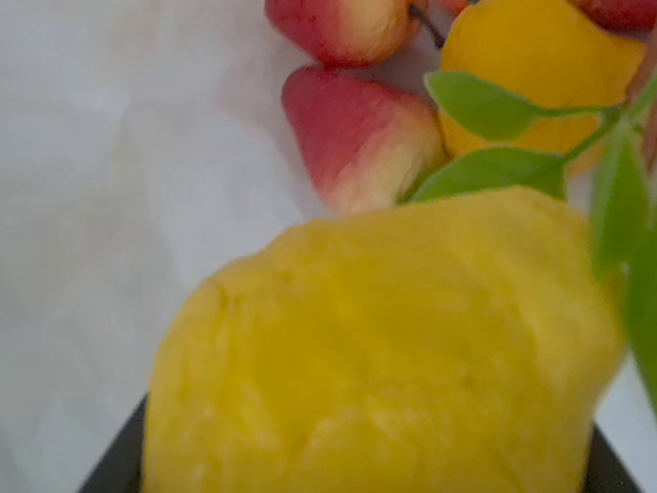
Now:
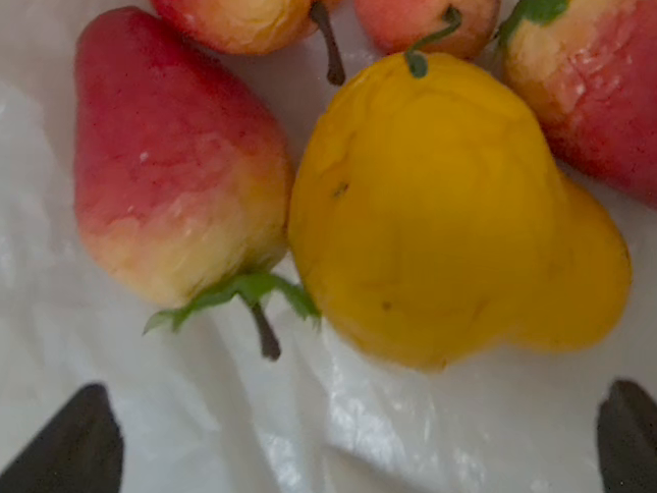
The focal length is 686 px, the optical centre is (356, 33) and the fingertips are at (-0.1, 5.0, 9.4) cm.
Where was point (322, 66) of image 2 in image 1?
[428, 42]
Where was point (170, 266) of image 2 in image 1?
[380, 181]
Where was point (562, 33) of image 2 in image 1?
out of view
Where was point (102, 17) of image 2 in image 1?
[288, 79]
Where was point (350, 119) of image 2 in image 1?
[450, 49]
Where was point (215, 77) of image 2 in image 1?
[366, 81]
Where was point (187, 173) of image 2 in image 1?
[370, 122]
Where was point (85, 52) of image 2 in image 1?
[286, 99]
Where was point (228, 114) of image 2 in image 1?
[382, 90]
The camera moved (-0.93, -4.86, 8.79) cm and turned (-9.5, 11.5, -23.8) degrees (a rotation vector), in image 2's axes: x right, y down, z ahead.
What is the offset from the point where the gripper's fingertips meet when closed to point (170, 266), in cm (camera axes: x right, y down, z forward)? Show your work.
Match in image 1: (380, 181)
Lens distortion: small
Without the rotation = (380, 181) rotated by (9.5, -11.5, 23.8) degrees = (207, 38)
Shift in y = 38 - 266 = -228 px
Pixels from centre = 38 - 33 = 5 px
Depth = (focal length * move down - pixels from centre * move ahead) / shift = (686 * (-4.86) - 5 * 8.79) / (-228) = (-3333.96 - 43.95) / (-228) = -3377.91 / (-228) = 14.8 cm
Right of the camera ~ -4.0 cm
Down from the camera ~ 4.7 cm
From the fingertips = (right, down, depth) - fingertips = (-4.0, 4.7, 14.8) - (-0.1, 5.0, 9.4) = (-3.9, -0.3, 5.4) cm
Between the fingers? no
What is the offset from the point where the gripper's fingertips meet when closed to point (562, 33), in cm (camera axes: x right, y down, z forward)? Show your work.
Match in image 1: out of view, so can't triangulate
Depth ~ 16.4 cm
Right of the camera = (x - centre x) * depth / focal length = (562 - 356) * 16.4 / 686 = 4.9 cm
Down from the camera = (y - centre y) * depth / focal length = (33 - 33) * 16.4 / 686 = 0.0 cm
From the fingertips = (right, down, depth) - fingertips = (4.9, 0.0, 16.4) - (-0.1, 5.0, 9.4) = (5.0, -5.0, 7.0) cm
Between the fingers? no
